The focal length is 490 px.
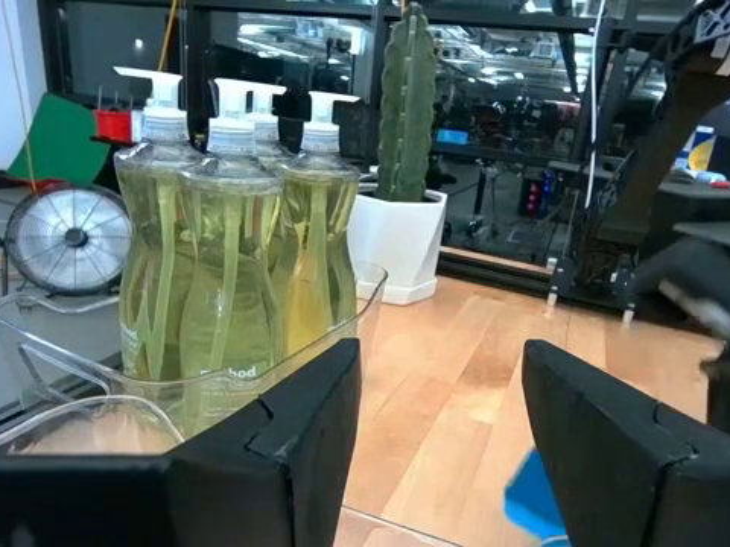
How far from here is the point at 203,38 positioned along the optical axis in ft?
12.953

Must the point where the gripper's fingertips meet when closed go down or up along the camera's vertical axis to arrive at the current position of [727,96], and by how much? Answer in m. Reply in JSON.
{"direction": "up", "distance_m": 0.199}

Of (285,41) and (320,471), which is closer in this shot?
(320,471)

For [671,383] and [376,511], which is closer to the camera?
[376,511]

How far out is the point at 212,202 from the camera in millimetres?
308

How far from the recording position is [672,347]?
1.998 ft

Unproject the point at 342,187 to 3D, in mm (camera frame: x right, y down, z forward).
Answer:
(-16, -64, 368)

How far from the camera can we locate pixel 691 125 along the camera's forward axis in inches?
19.99

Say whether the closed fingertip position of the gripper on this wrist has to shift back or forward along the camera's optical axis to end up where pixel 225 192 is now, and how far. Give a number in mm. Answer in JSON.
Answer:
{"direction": "forward", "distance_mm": 194}

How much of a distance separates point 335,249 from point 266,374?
0.112 m

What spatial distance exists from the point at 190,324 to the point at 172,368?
38 mm

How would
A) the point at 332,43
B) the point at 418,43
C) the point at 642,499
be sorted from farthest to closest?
the point at 332,43 > the point at 418,43 > the point at 642,499

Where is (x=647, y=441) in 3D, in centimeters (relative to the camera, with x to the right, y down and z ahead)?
(3.6, 2.2, 6.0)

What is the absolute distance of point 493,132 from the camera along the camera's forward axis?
3.736 m

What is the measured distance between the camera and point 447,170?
3.929 metres

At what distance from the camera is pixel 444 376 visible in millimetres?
496

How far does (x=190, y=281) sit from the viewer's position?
335 millimetres

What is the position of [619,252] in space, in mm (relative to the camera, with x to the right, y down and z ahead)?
(365, -29, 678)

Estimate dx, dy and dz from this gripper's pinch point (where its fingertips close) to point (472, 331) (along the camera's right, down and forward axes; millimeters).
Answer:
(115, 53, 494)

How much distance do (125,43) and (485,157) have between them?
9.942 feet

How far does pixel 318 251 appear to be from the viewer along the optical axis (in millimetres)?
381

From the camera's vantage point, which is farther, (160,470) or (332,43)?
(332,43)

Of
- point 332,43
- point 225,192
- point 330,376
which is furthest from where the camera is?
point 332,43

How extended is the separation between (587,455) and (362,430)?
0.345m

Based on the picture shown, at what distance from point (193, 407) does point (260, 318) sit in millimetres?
74

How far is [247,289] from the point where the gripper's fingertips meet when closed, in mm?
249

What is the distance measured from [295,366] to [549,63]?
3.754m
